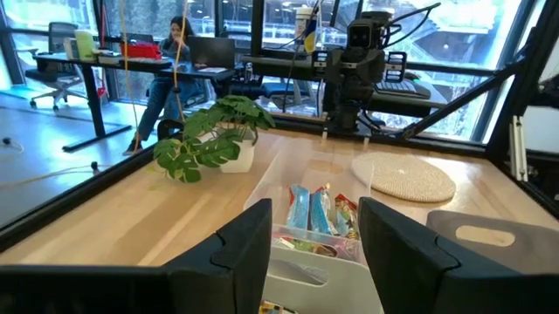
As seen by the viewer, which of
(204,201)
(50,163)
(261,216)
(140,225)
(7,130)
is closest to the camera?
(261,216)

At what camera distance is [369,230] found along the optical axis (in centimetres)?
9.3

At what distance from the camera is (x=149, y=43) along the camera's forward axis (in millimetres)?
2291

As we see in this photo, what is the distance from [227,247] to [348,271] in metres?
0.185

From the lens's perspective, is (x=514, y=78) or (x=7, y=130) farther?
(x=7, y=130)

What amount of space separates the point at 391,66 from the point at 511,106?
13.49 inches

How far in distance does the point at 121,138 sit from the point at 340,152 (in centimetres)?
272.1

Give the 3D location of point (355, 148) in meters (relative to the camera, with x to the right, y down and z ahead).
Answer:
(0.180, -0.028, 0.699)

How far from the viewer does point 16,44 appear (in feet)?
10.877

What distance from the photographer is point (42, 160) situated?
2234mm

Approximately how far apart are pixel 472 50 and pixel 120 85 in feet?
13.318

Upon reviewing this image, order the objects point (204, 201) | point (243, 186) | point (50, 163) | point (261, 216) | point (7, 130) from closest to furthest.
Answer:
point (261, 216), point (204, 201), point (243, 186), point (50, 163), point (7, 130)

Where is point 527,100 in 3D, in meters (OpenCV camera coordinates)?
(0.551, -0.133, 0.627)

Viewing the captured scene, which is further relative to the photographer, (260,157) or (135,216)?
(260,157)

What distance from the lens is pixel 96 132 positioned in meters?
2.715

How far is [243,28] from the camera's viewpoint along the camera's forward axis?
127.81 inches

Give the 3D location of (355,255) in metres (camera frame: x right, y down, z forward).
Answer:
(0.067, 0.087, 0.257)

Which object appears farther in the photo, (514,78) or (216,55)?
(216,55)

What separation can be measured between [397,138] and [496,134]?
22.3cm

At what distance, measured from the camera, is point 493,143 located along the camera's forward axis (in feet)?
2.232

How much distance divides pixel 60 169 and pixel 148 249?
7.809 feet

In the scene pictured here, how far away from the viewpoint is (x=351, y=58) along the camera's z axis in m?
0.560

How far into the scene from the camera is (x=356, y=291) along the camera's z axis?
0.739ft
